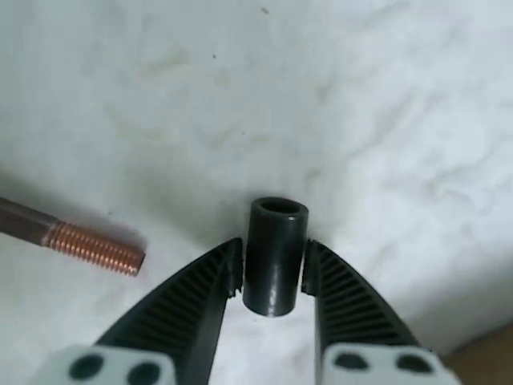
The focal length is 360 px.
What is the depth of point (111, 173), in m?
0.112
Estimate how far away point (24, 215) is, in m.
0.107
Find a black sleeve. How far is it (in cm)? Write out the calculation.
Location: (274, 241)
Opposite edges: (267, 316), (281, 198)
Size in pixels = √((281 - 267)² + (316 - 198)²) = 119 px
Physical size ≈ 3.8 cm
Distance from the camera = focal length · physical size / size in pixels = 360 · 3.8 / 119 = 11.5 cm
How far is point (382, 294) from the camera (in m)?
0.130
